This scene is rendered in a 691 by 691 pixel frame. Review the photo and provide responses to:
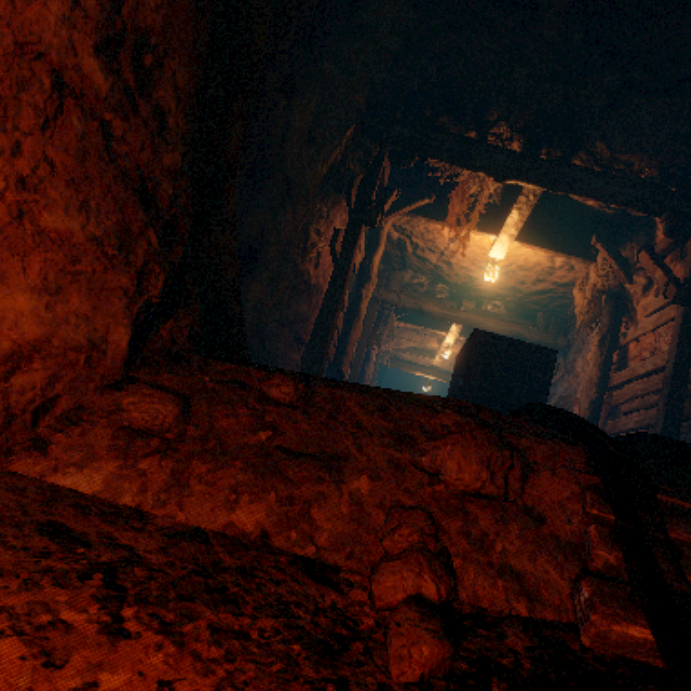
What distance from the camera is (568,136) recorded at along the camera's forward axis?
747cm

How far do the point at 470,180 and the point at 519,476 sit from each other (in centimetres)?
754

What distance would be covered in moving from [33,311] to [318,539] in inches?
47.4

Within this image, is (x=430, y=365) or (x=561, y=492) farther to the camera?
(x=430, y=365)

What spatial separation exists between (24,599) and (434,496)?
123 cm

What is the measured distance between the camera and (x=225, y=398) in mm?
2216

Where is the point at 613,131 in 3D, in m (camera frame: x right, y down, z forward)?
(3.29, -2.59, 7.07)

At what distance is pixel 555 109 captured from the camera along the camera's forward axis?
7077 mm

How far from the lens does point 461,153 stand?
711 centimetres

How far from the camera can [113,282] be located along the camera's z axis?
2.19 meters

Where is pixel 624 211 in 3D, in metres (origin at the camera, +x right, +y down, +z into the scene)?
(4.16, -1.97, 8.53)

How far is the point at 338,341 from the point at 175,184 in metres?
7.09

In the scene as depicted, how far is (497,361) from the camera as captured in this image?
6802mm

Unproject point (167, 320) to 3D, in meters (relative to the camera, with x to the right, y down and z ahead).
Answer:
(-0.72, -0.09, 2.42)

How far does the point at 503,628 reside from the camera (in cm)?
166

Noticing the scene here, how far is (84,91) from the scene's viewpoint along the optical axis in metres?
2.12

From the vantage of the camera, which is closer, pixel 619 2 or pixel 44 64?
pixel 44 64

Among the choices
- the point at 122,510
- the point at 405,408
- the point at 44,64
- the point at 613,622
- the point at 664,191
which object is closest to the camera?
the point at 613,622

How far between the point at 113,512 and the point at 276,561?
1.75ft

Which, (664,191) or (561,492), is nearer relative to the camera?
(561,492)

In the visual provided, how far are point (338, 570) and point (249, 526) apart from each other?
322 mm

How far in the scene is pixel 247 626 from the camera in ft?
4.69

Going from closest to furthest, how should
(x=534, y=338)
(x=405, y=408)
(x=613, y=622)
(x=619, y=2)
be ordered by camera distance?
(x=613, y=622)
(x=405, y=408)
(x=619, y=2)
(x=534, y=338)
